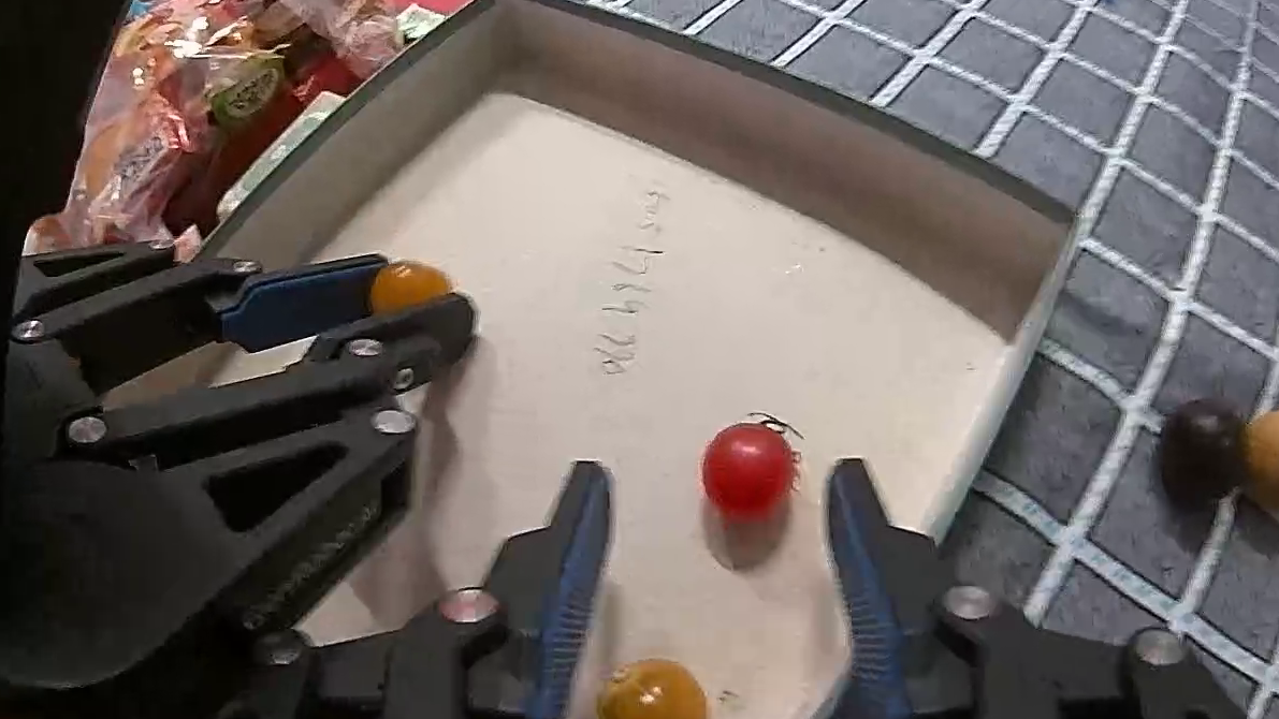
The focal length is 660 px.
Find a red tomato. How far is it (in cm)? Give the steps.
Pixel: (745, 465)
Edge pixels: (747, 423), (747, 518)
Size in the image = 518 − 423 = 95 px
Physical size ≈ 2.0 cm
Distance = focal length × physical size / size in the image = 660 × 2.0 / 95 = 13.9 cm
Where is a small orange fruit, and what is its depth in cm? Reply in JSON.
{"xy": [406, 281], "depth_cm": 16.0}
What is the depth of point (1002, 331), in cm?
16.1
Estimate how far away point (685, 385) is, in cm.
16.2
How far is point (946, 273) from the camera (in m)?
0.17
